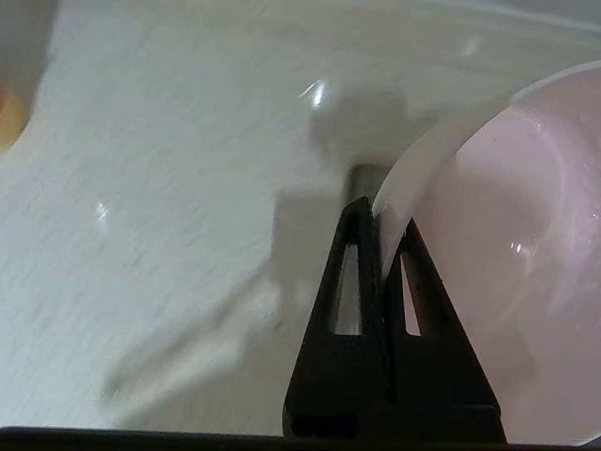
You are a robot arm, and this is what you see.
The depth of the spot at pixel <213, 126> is 29 cm.
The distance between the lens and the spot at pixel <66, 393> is 26 cm.
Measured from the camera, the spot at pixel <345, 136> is 29 cm away.
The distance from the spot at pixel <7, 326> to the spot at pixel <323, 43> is 27 cm.
